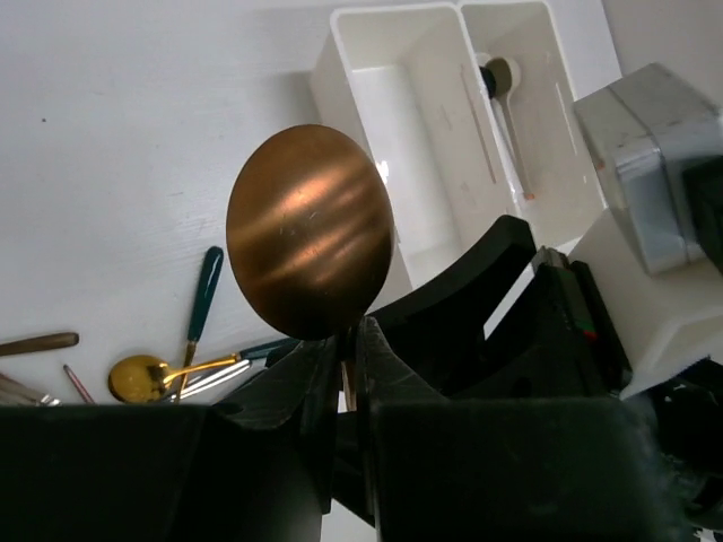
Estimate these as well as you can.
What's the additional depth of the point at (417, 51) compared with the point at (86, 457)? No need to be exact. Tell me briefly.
by 433 mm
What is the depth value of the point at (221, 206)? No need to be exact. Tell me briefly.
About 399 mm.
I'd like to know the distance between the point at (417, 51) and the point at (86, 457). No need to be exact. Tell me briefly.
The distance is about 507 mm.
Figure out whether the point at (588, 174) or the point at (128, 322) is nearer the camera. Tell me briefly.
That's the point at (128, 322).
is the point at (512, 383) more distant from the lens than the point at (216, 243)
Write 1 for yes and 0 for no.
0
